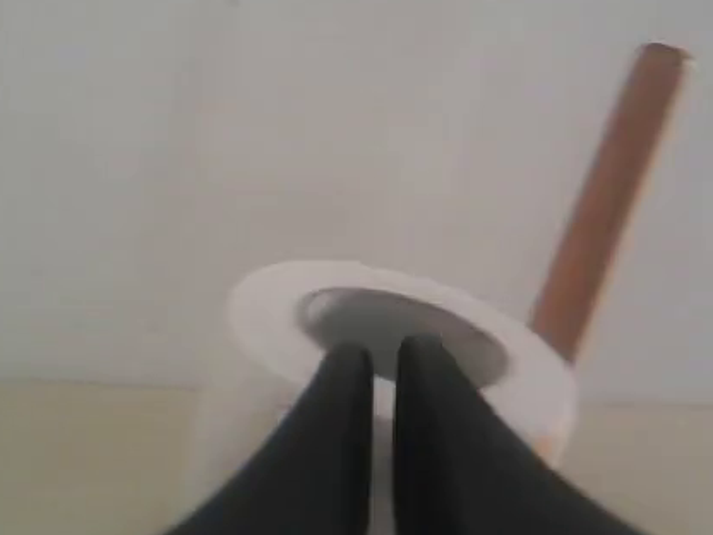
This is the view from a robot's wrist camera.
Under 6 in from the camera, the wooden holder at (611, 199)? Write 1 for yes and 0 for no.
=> 0
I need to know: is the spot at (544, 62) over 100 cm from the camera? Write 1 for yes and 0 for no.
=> 0
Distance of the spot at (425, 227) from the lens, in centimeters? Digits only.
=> 64.2
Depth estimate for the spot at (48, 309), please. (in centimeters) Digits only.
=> 57.3
